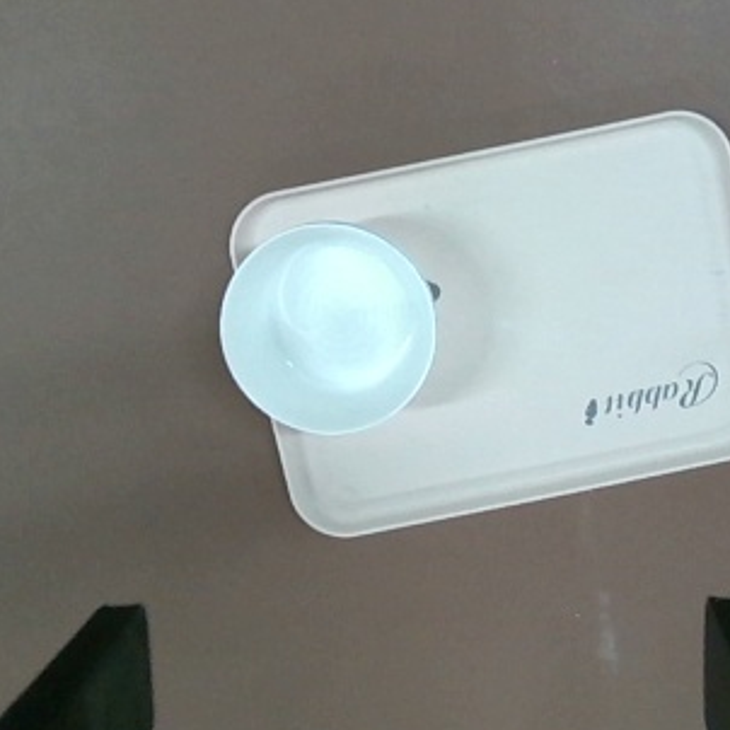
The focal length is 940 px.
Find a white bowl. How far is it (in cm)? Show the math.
Pixel: (325, 313)
Endpoints: (221, 328), (433, 328)
Apparent size = 433 - 221 = 212 px
True size ≈ 11.8 cm
Depth = focal length * true size / apparent size = 940 * 11.8 / 212 = 52.3 cm
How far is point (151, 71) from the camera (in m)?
0.551
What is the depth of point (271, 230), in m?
0.563
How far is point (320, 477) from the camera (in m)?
0.586
